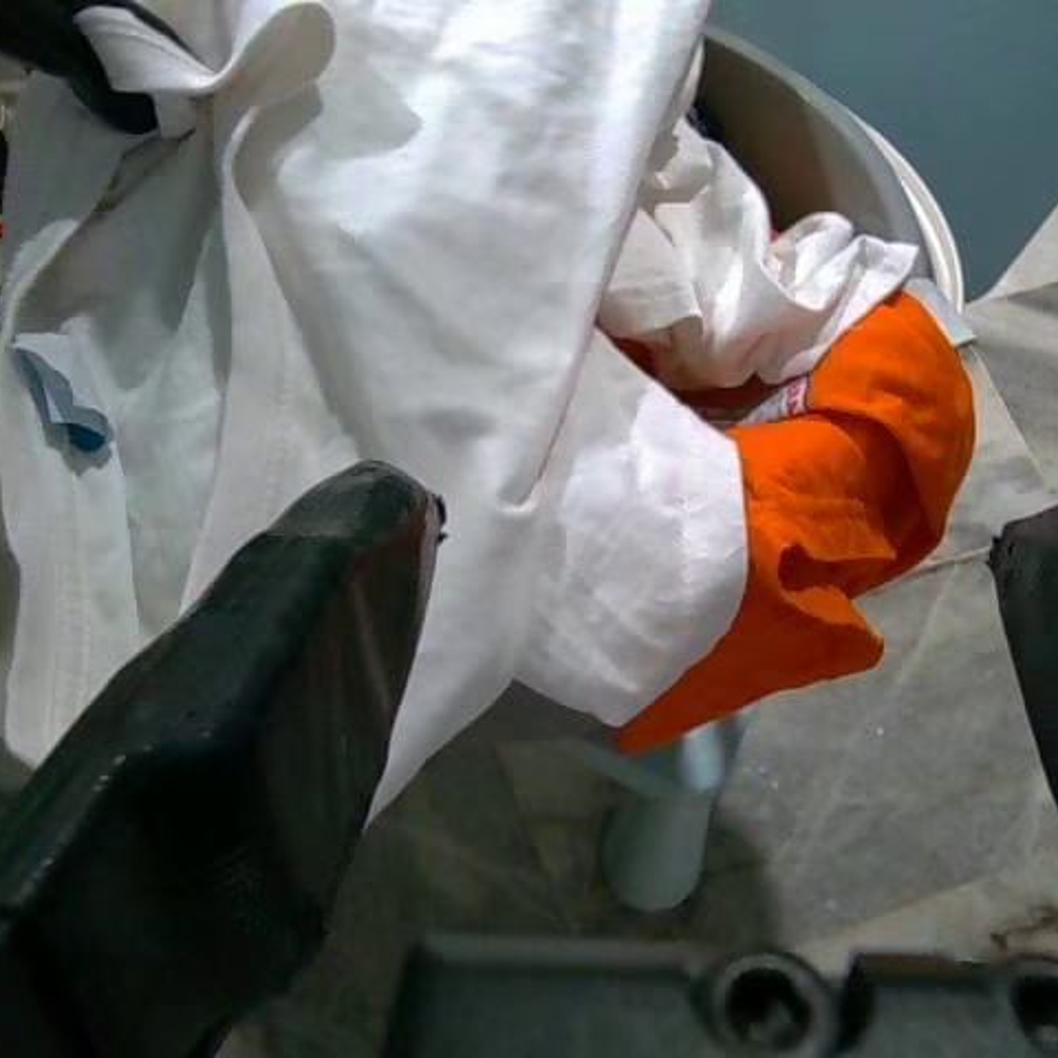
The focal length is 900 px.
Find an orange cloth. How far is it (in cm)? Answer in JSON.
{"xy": [854, 483], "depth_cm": 29.0}
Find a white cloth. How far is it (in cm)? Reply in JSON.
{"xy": [353, 263], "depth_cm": 25.1}
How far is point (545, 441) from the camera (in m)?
0.252
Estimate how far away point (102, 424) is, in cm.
24.5
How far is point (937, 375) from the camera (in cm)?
29.9
